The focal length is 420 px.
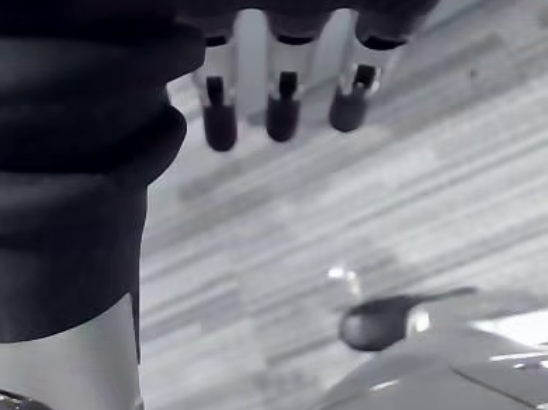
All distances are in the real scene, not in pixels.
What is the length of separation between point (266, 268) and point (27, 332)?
1.727 ft

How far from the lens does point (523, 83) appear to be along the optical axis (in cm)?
51.2

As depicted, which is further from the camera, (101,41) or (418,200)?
(418,200)

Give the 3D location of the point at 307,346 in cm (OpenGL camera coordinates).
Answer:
(4.4, -18.5, -57.0)

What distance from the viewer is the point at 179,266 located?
62.9cm

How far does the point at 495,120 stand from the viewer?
1.700 ft

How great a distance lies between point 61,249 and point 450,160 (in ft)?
1.749

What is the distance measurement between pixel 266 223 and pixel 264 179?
6.3 centimetres

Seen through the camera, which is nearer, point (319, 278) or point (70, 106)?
point (70, 106)

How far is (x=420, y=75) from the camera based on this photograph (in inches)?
21.42

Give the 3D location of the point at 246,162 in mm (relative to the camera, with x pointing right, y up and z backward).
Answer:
(-39, 62, -607)

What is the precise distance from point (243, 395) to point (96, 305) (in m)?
0.570

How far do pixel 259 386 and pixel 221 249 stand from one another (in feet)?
0.633

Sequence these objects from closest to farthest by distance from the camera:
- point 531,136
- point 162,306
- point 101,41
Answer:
point 101,41 → point 531,136 → point 162,306

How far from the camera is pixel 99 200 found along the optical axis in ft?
0.193

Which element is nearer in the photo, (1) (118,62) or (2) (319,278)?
(1) (118,62)

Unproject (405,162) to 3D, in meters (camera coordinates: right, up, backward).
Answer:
(0.168, 0.056, -0.543)

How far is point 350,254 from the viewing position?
557 millimetres

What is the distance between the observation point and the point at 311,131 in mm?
579

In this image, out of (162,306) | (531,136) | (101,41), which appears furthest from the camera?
(162,306)

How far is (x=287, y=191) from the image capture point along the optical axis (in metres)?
0.587

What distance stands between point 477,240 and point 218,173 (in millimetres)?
355

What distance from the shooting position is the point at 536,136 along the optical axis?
0.506 metres
